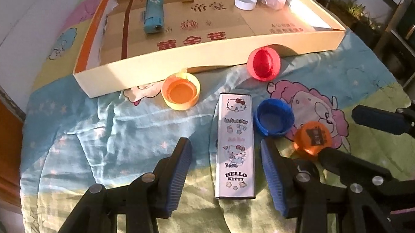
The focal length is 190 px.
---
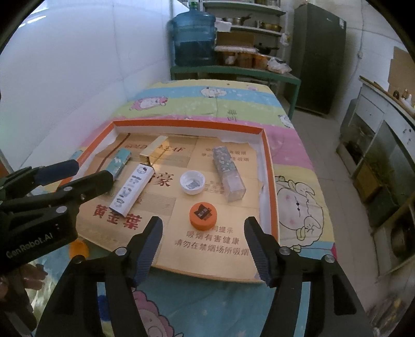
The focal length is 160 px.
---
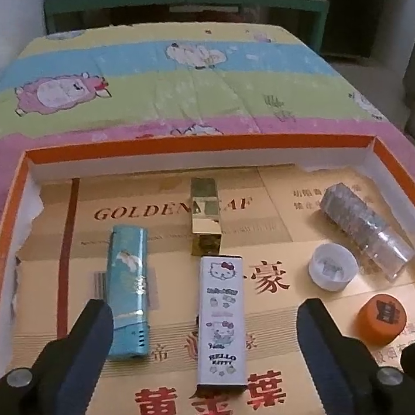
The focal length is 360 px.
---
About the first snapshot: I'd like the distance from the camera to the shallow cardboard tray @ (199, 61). Approximately 152 millimeters
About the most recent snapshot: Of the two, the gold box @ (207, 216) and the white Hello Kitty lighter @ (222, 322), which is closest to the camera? The white Hello Kitty lighter
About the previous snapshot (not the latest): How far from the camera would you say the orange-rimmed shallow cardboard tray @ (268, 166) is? Approximately 196 millimeters
